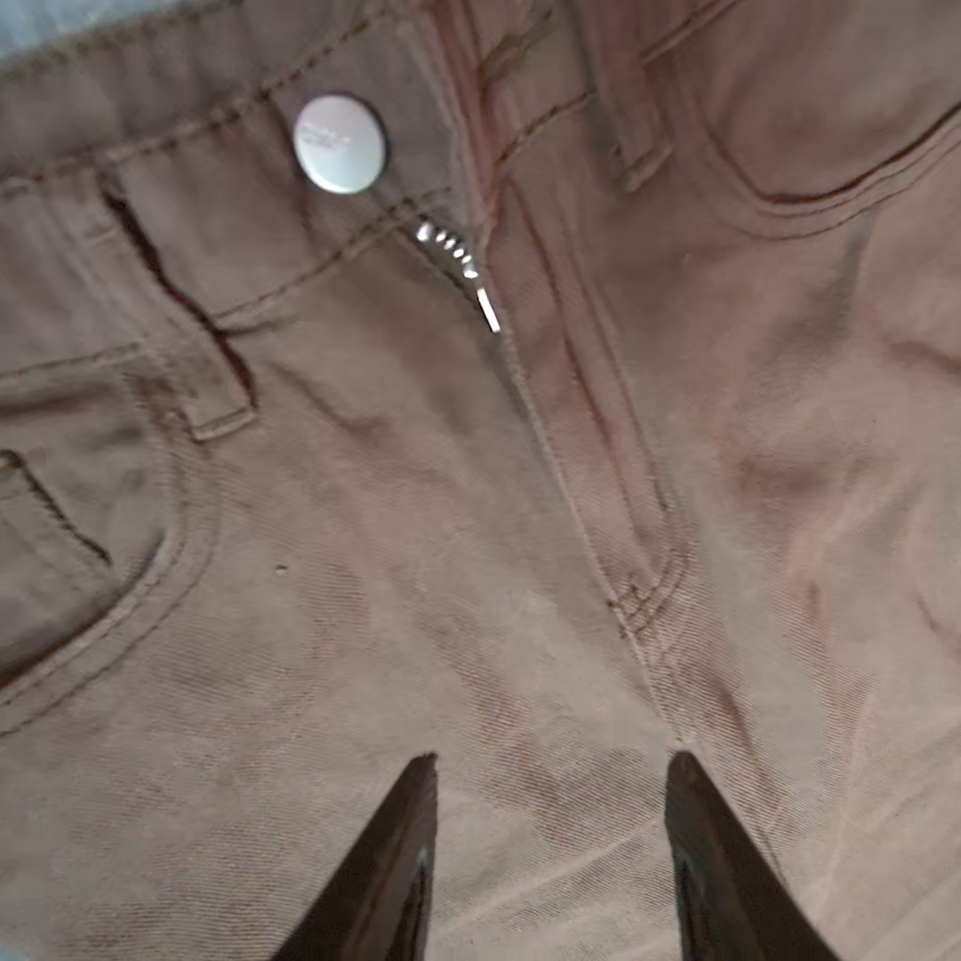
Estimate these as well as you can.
Prompt: From the camera's view, which side of the silver button @ (341, 145) should I push, right or left, to slide it toward the pocket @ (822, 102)?
Response: Left.

Prompt: To back away from the pocket, should the gripper move toward the left or right side of the image?
Response: Left.

Prompt: If the centre marker had to be moved to sit on the brown cloth @ (229, 532), should the marker go left or right?
Response: Left.

Prompt: If this photo were flipped top to bottom, which half would the part of the brown cloth @ (229, 532) appear in, left or right?
Response: Left.

